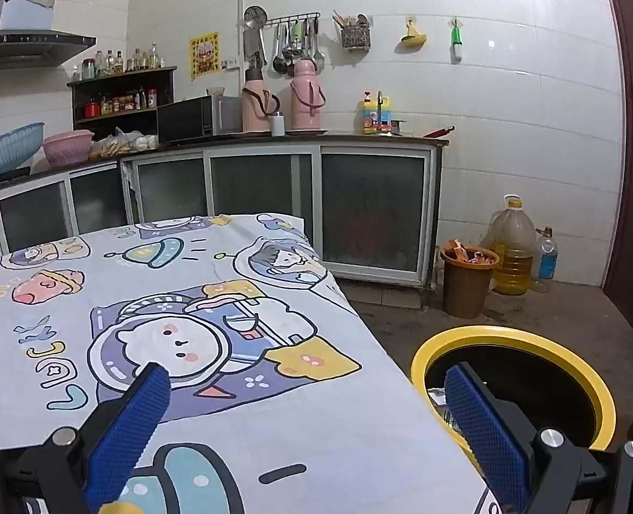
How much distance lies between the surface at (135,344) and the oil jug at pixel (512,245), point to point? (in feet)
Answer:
5.6
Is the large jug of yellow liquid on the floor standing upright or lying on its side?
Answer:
Standing upright
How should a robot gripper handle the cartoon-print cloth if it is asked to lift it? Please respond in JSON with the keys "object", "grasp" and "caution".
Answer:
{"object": "cartoon-print cloth", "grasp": "pinch a free edge or a small fold of fabric between the pads", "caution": "lift slowly and keep the fabric from snagging or dragging on the floor"}
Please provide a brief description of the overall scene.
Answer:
The photo shows a kitchen with white tiled walls, a counter with framed cabinet doors beneath it, and utensils hanging from a rail. In the foreground, a pale cloth with cartoon prints covers a broad flat surface, and a gripper with blue pads reaches in from the bottom edge. A bin with a yellow rim and other containers stand on the floor to the right.
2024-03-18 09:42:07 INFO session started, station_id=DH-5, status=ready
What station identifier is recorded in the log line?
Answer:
DH-5
